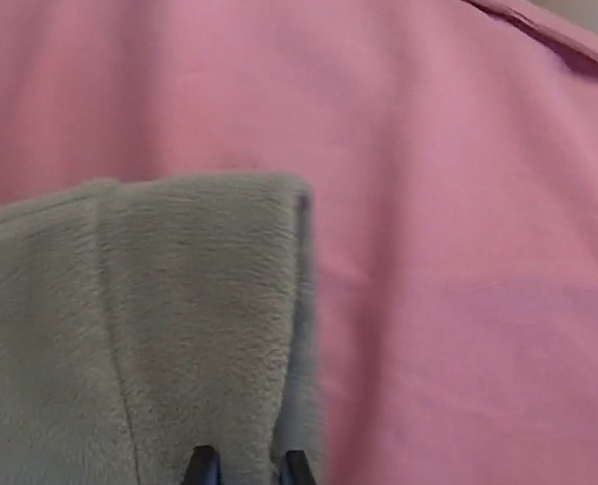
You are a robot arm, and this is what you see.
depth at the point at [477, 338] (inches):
6.8
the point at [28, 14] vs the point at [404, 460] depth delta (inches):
4.7
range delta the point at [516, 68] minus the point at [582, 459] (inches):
3.4
